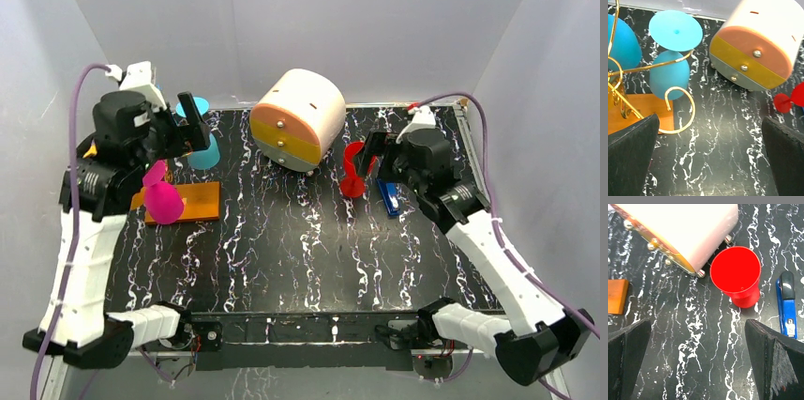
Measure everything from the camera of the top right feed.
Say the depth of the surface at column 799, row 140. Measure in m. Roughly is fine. About 0.09 m
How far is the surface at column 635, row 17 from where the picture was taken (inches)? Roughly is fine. About 24 in
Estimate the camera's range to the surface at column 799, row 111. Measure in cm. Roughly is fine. About 64 cm
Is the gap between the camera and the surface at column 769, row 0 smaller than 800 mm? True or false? True
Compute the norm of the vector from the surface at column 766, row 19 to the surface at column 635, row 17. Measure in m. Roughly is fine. About 0.45 m
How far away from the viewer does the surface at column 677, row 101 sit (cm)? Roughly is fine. About 55 cm
